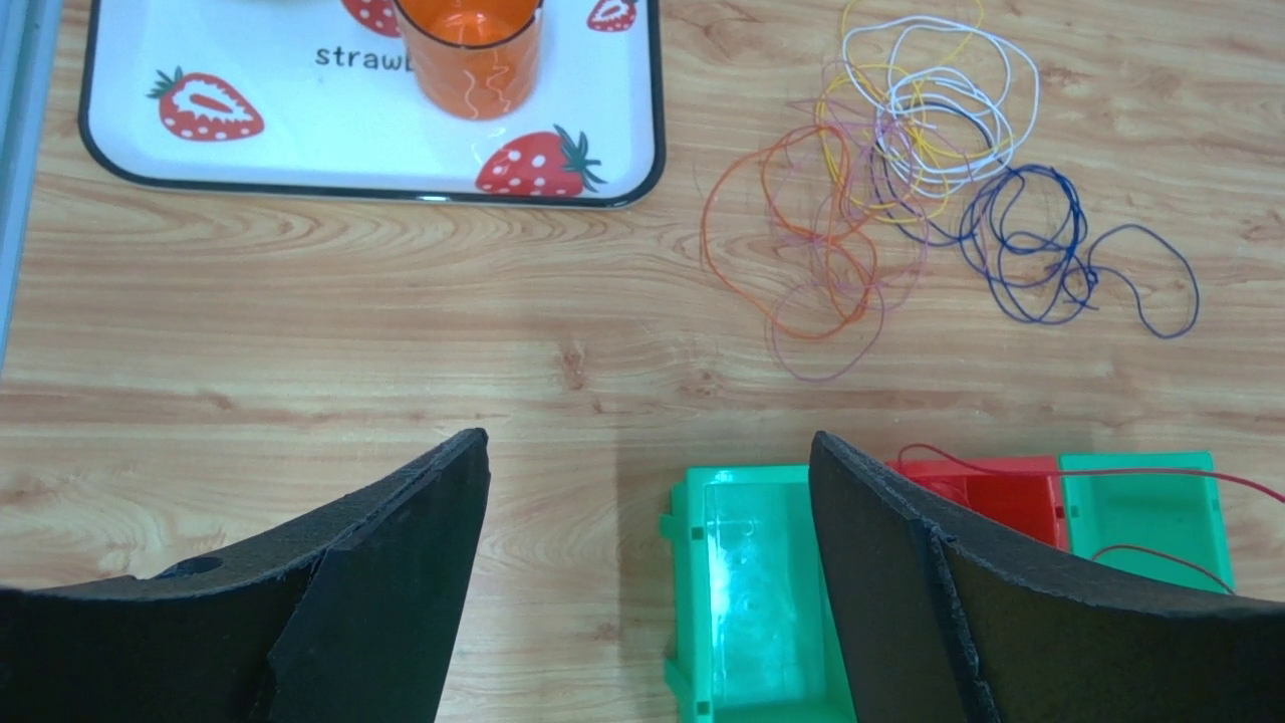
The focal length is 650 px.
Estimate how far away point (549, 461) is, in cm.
42.0
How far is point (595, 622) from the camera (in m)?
0.409
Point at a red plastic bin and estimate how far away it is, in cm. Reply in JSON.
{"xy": [1019, 500], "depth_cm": 42.2}
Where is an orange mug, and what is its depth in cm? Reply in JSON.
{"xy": [457, 83], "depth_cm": 40.0}
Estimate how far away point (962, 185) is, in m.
0.523
